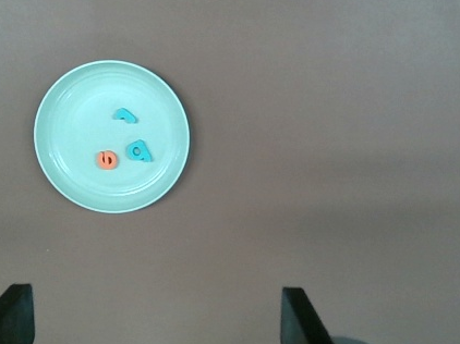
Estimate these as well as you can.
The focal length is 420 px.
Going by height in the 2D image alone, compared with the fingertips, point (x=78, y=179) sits higher.
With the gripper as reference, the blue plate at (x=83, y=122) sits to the left.
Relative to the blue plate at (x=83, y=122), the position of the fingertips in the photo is lower.
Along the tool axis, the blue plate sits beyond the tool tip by 15.9 inches.
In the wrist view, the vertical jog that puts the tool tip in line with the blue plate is 1.6 inches up.
